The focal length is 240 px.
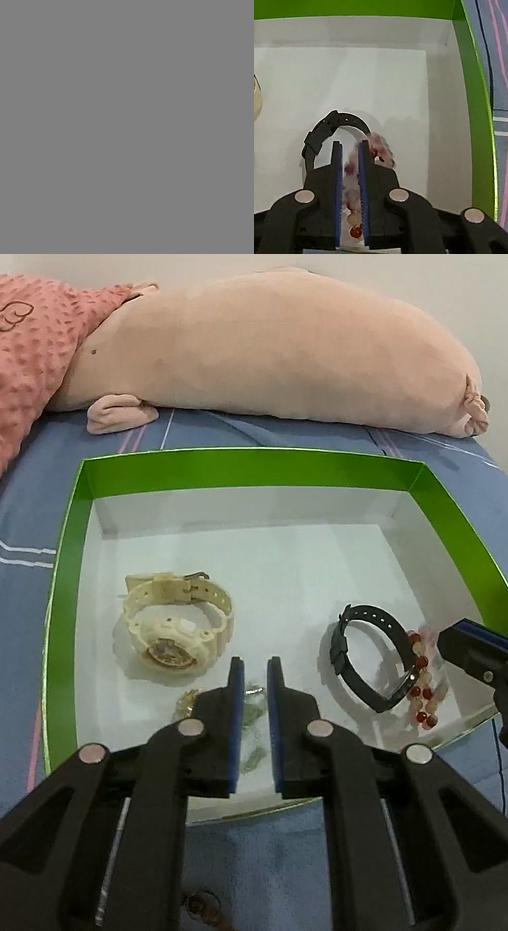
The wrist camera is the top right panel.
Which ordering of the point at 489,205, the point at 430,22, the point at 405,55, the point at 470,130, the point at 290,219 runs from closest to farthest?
the point at 290,219, the point at 489,205, the point at 470,130, the point at 430,22, the point at 405,55

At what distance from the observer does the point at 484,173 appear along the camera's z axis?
0.420 feet

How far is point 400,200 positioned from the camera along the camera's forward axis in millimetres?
81

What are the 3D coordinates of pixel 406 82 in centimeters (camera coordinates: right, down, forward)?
(2.5, -4.1, 22.8)

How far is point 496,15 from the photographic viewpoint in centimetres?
27.6

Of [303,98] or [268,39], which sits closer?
[303,98]

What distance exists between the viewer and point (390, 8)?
0.208m

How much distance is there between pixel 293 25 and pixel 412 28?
12.6cm

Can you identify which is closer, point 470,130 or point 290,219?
point 290,219

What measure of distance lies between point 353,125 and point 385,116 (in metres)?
0.033

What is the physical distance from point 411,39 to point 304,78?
0.117 m

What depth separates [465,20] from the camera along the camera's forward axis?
17.2 centimetres

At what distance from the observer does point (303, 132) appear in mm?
208

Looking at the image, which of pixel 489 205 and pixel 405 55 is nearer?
pixel 489 205

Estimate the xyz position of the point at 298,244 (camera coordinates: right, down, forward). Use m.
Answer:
(-0.024, 0.037, 0.066)

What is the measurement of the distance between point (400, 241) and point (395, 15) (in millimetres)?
201

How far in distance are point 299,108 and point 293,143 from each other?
0.117 feet

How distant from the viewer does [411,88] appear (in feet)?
0.740

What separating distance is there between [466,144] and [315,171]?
0.112 metres

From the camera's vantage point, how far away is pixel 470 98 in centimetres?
16.5

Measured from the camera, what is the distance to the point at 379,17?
21.8 cm

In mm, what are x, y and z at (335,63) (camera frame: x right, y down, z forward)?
(-46, -65, 241)

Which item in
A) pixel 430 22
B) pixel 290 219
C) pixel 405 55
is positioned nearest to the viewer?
pixel 290 219
